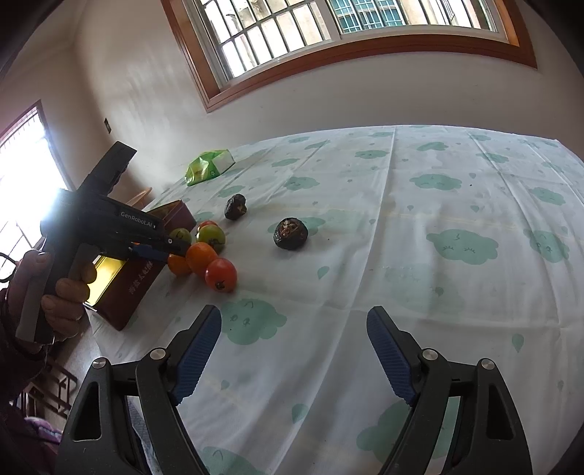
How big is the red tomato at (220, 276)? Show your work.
Physical size ≈ 3.2 cm
Endpoints: (220, 258), (220, 292)
Size in pixels = 292 − 258 = 34 px
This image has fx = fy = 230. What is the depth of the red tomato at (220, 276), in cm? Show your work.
Depth = focal length × physical size / size in pixels = 230 × 3.2 / 34 = 21.6 cm
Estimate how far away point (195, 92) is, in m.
0.962
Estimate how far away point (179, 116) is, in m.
1.145
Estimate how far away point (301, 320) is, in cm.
16.3
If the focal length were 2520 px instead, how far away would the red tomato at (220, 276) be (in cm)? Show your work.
Depth = focal length × physical size / size in pixels = 2520 × 3.2 / 34 = 237.2 cm
